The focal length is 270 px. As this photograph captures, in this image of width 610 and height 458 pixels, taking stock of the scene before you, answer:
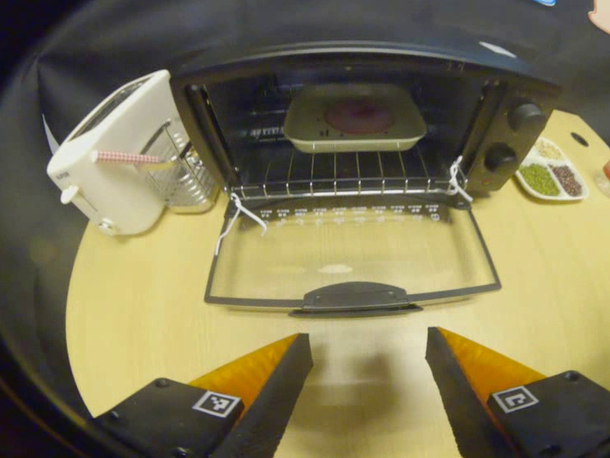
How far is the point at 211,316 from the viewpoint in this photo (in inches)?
10.00

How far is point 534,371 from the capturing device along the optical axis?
0.061m

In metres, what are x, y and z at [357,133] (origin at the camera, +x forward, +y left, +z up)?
(0.267, -0.054, 0.120)

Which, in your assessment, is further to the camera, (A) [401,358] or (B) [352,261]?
(B) [352,261]

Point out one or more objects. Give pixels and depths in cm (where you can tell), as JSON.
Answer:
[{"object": "white toaster", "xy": [125, 195]}, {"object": "wooden table", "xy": [575, 281], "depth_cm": 18.5}, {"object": "wire holder", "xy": [181, 174]}, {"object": "black electric oven", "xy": [509, 75], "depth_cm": 12.7}]

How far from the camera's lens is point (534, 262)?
8.47 inches

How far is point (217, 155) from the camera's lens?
0.814ft

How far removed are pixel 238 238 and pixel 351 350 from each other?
180 mm

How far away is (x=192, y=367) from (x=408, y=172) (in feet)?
1.081

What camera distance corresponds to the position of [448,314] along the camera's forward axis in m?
0.212

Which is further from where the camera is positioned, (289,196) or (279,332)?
(289,196)

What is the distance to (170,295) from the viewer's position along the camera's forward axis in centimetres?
27.4

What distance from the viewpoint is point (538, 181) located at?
0.858ft

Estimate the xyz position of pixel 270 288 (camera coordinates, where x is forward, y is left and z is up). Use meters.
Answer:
(0.256, 0.036, -0.067)

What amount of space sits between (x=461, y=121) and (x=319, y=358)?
0.970 ft

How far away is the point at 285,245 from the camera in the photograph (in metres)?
0.281

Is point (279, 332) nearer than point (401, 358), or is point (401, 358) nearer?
point (401, 358)

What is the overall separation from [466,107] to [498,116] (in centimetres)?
3.7
